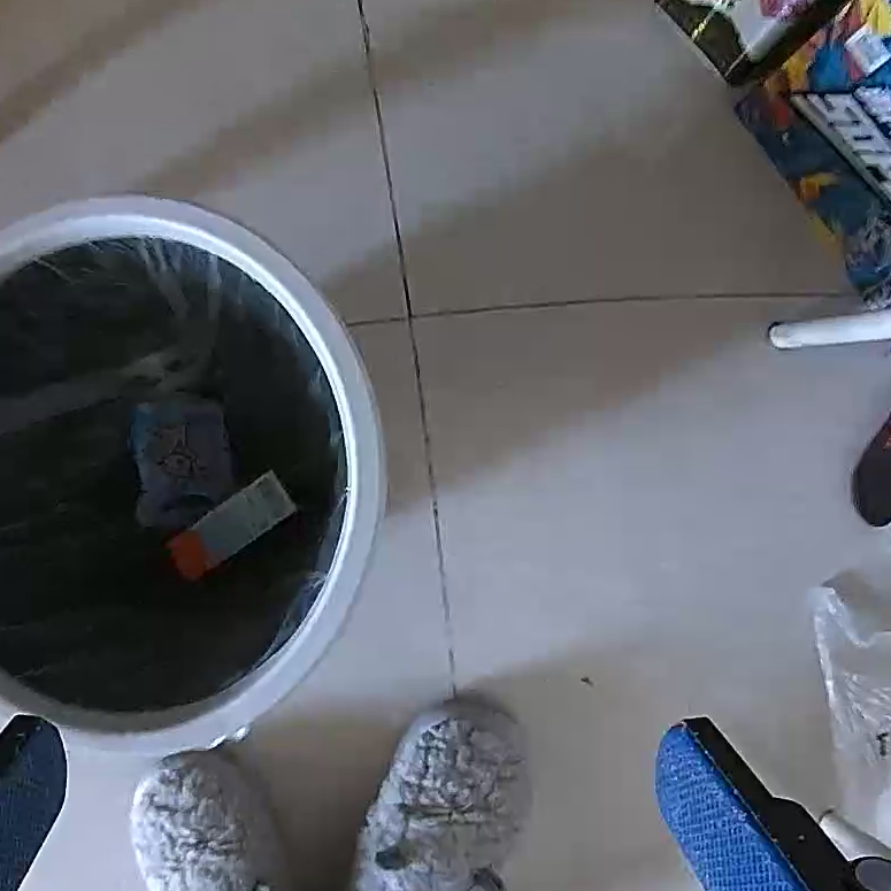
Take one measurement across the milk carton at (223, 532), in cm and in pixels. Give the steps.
Actual size ≈ 9.0 cm
Edges: (176, 566), (285, 489)
Size in the image = √((285 − 176)² + (566 − 489)²) = 133 px
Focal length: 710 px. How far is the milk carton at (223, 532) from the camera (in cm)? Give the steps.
Depth = focal length × actual size ÷ size in the image = 710 × 9.0 ÷ 133 = 48.0 cm
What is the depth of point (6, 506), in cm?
37.6
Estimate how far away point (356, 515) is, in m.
0.286
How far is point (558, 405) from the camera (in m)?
0.549
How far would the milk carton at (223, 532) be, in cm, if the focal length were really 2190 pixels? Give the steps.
Depth = focal length × actual size ÷ size in the image = 2190 × 9.0 ÷ 133 = 148.2 cm
